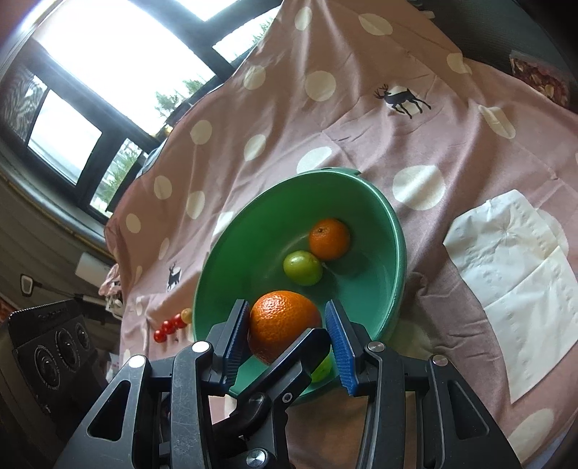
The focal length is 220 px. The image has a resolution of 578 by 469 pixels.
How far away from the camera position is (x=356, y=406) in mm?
142

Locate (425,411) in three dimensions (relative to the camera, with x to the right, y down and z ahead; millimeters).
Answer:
(48, 57, 51)

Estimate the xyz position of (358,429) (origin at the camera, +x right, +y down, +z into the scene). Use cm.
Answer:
(5.7, 14.6, 12.8)

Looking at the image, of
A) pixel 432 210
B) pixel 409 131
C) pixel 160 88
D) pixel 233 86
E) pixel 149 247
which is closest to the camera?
pixel 432 210

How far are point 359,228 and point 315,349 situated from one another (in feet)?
0.460

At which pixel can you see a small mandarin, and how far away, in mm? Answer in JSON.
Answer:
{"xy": [329, 239], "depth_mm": 213}

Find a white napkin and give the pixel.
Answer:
(506, 289)

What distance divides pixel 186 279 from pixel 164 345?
0.160 m

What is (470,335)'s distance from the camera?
4.58 inches

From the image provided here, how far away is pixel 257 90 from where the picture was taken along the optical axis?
42.4 centimetres

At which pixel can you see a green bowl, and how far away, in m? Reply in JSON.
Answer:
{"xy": [397, 235], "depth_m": 0.120}

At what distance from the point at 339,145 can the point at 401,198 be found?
156 mm

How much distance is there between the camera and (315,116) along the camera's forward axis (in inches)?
15.05

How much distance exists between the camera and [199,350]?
7.4cm

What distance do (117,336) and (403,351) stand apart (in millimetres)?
2449

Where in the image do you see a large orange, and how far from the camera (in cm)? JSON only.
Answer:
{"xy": [282, 321], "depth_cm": 10.7}

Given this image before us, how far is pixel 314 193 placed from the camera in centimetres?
21.6

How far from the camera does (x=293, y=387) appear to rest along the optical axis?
78mm

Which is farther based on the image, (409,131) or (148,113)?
(148,113)

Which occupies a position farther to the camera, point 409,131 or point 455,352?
point 409,131

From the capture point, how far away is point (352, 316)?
19.1 cm
